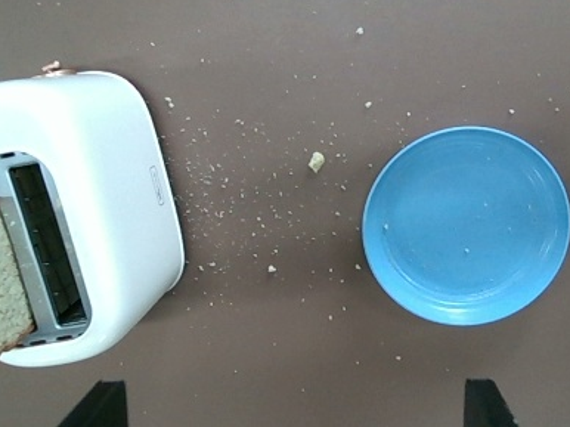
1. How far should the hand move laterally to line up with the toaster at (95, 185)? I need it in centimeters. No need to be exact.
17 centimeters to the left to line up with the toaster at (95, 185).
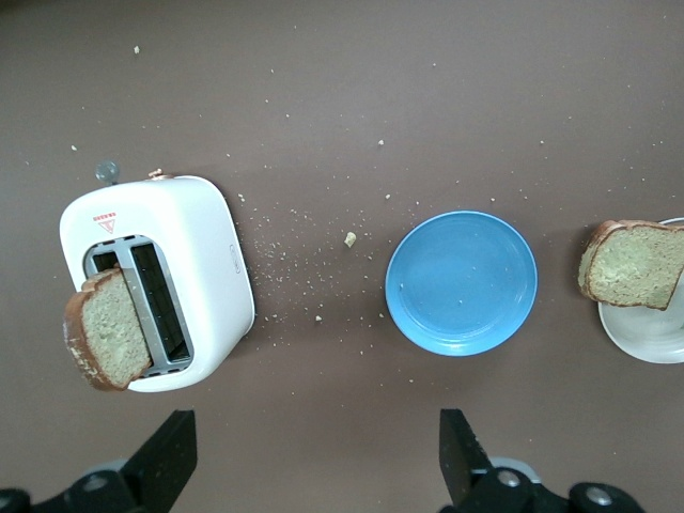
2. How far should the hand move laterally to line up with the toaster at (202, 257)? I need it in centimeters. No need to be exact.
14 centimeters to the left to line up with the toaster at (202, 257).
